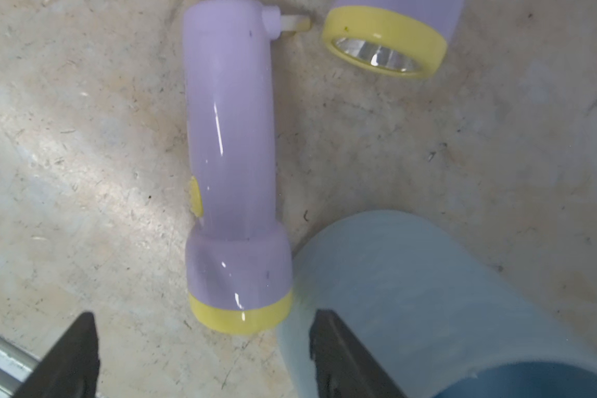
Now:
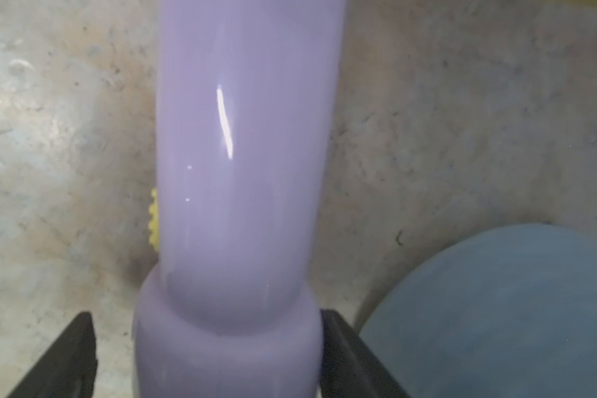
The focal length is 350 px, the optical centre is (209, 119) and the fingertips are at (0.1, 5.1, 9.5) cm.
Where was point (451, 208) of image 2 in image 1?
[338, 197]
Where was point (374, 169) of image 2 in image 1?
[286, 167]
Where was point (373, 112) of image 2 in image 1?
[283, 132]
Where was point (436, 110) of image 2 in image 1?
[322, 133]
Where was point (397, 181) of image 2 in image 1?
[301, 177]
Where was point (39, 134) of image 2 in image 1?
[90, 134]
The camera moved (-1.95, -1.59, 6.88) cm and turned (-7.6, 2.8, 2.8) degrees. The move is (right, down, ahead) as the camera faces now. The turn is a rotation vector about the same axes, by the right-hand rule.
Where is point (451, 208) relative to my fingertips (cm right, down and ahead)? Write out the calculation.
In image 1: (338, 197)
Lens distortion: small
Corrected for the turn = (338, 197) rotated by (7.6, -2.8, -2.8) degrees = (319, 143)
Shift in x = 319 − 451 = -132 px
Pixels from centre = 319 − 209 = 110 px
Depth = (focal length × move right − pixels from centre × move ahead) ÷ shift = (350 × (-1.95) − 110 × 6.88) ÷ (-132) = (-682.5 − 756.8) ÷ (-132) = -1439.3 ÷ (-132) = 10.9 cm
Right of the camera ≈ 7.5 cm
Down from the camera ≈ 2.6 cm
From the fingertips = (right, down, depth) − fingertips = (7.5, 2.6, 10.9) − (0.1, 5.1, 9.5) = (7.4, -2.5, 1.4) cm
Between the fingers? no
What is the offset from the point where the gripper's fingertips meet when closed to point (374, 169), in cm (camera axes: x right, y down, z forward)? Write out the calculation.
In image 1: (286, 167)
Lens distortion: small
Corrected for the turn = (286, 167) rotated by (7.6, -2.8, -2.8) degrees = (269, 117)
Shift in x = 269 − 374 = -105 px
Pixels from centre = 269 − 209 = 60 px
Depth = (focal length × move right − pixels from centre × move ahead) ÷ shift = (350 × (-1.95) − 60 × 6.88) ÷ (-105) = (-682.5 − 412.8) ÷ (-105) = -1095.3 ÷ (-105) = 10.4 cm
Right of the camera = (x − centre x) × depth ÷ focal length = (374 − 209) × 10.4 ÷ 350 = 4.9 cm
Down from the camera = (y − centre y) × depth ÷ focal length = (169 − 119) × 10.4 ÷ 350 = 1.5 cm
From the fingertips = (right, down, depth) − fingertips = (4.9, 1.5, 10.4) − (0.1, 5.1, 9.5) = (4.8, -3.6, 0.9) cm
Between the fingers? no
